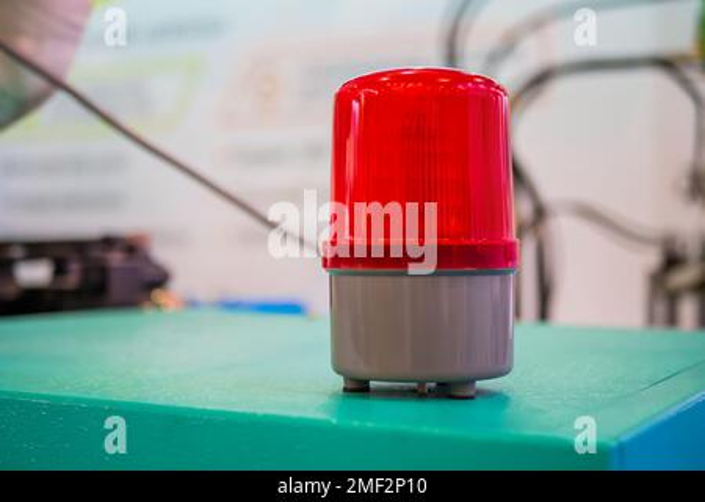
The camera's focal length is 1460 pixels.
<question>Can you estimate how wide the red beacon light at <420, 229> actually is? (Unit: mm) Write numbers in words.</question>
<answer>Ninety millimetres</answer>
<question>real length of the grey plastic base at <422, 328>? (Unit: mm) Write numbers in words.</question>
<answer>Ninety-two millimetres</answer>
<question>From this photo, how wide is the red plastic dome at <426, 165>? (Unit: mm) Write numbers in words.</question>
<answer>One hundred ten millimetres</answer>
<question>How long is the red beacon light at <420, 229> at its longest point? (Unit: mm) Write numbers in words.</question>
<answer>One hundred sixty-one millimetres</answer>
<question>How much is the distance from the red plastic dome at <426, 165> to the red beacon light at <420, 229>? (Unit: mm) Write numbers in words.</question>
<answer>Thirty-two millimetres</answer>
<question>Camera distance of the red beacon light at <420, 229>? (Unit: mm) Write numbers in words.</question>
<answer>Seven hundred thirty-five millimetres</answer>
